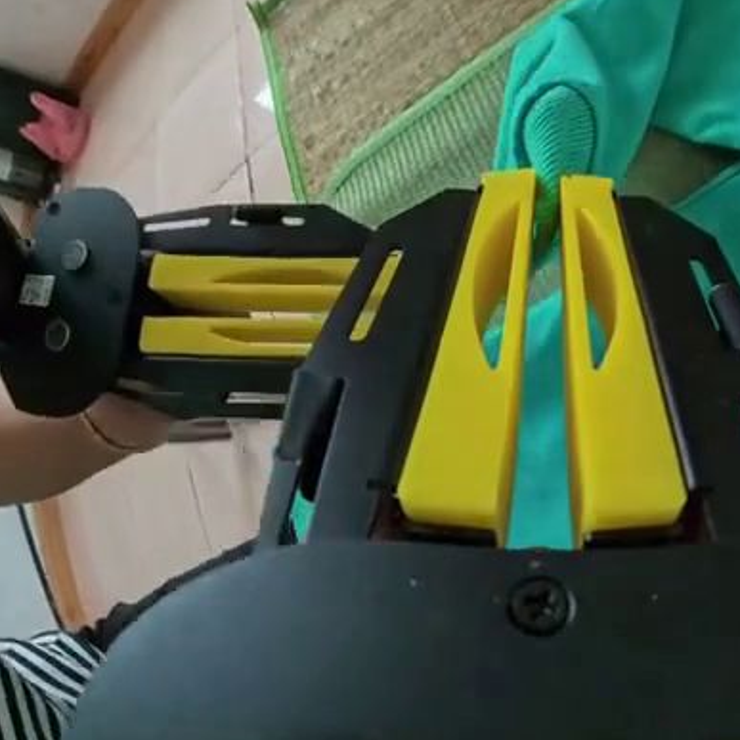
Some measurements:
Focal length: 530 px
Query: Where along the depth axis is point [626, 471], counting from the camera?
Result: approx. 0.06m
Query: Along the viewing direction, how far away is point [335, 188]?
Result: approx. 0.48m
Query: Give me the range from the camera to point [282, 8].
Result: approx. 0.54m
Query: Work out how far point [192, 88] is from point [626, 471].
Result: approx. 2.53m
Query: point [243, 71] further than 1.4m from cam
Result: yes
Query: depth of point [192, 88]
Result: approx. 2.13m
